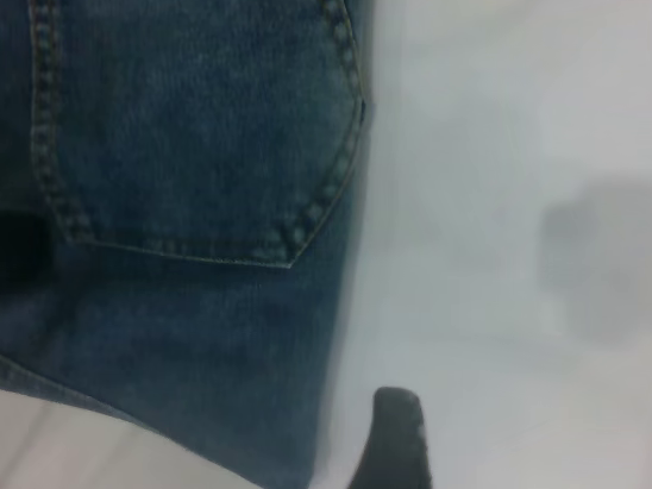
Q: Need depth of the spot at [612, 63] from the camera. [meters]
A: It's roughly 0.245 m from the lens.
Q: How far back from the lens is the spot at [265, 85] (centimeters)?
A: I'd estimate 28.1 cm.
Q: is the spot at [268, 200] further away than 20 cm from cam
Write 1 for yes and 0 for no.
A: 1
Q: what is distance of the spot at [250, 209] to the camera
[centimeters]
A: Estimated at 29.2 cm.
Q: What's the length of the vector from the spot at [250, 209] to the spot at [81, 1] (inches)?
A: Estimated: 4.4 in.
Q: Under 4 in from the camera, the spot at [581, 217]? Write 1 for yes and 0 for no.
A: 0
